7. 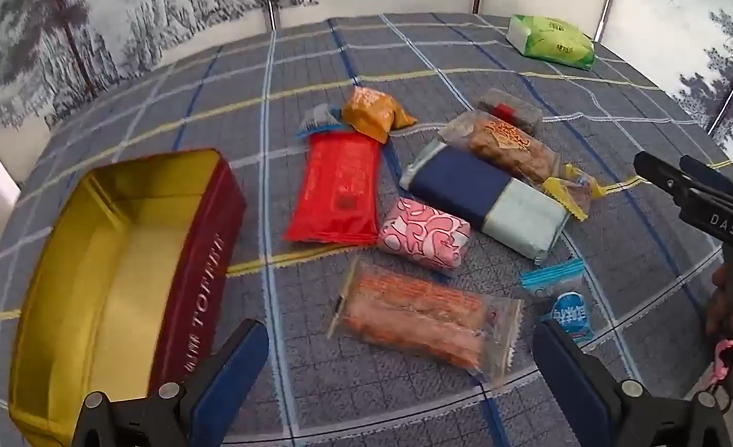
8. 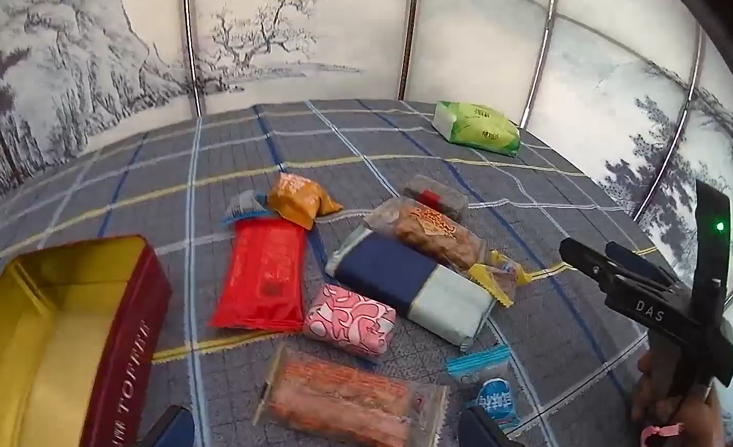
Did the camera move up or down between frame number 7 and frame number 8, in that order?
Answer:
up
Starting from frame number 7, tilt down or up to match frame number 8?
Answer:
up
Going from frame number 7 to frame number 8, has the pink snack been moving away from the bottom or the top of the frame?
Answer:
the top
